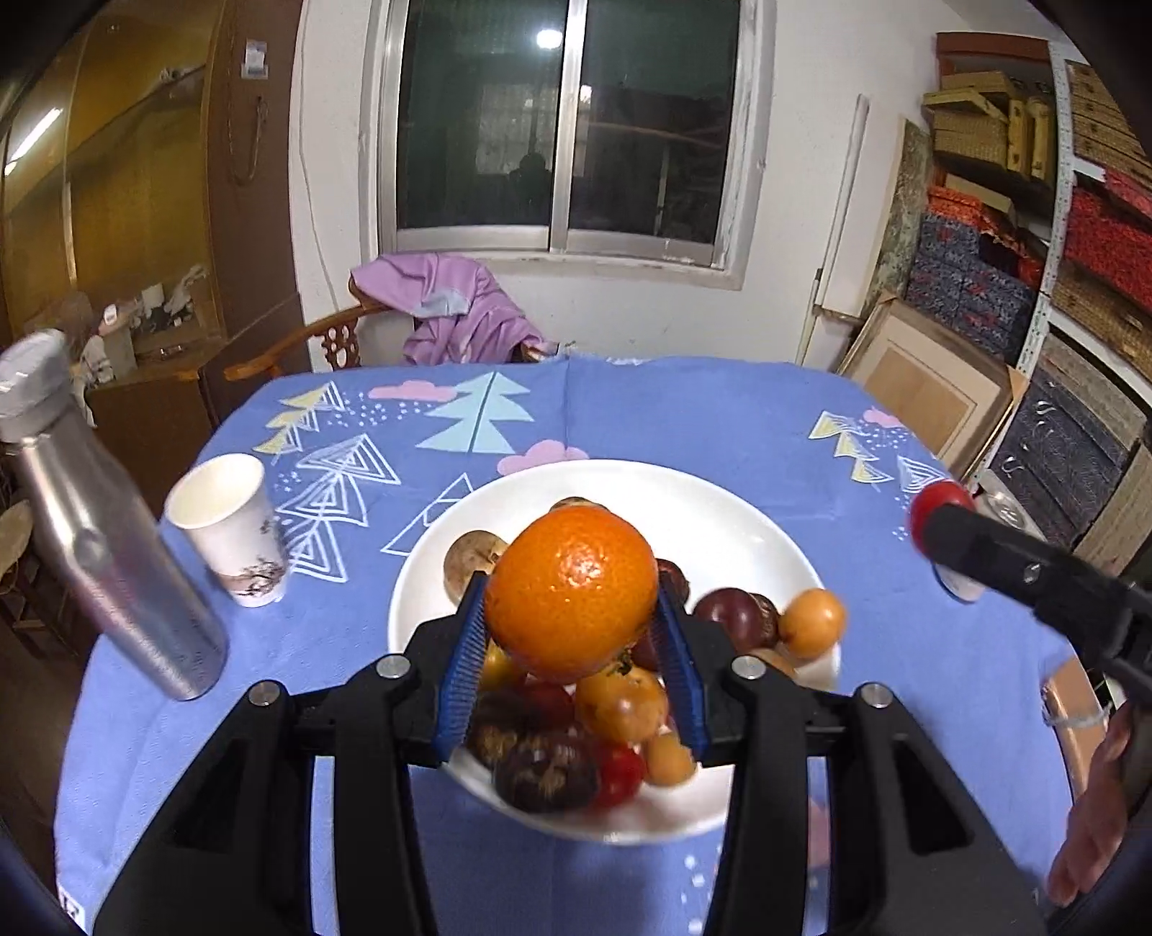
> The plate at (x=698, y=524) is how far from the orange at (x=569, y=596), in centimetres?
23.5 cm
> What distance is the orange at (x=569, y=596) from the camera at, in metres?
0.092 m
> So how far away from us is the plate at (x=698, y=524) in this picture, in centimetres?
30.8 cm
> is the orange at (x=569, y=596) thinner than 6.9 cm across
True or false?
true
